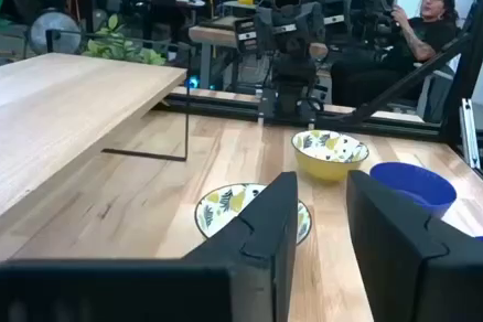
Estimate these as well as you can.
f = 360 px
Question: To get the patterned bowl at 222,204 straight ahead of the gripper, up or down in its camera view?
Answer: down

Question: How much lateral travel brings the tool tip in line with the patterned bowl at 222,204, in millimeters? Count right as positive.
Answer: -90

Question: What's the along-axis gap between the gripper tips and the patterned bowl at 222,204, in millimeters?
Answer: 250

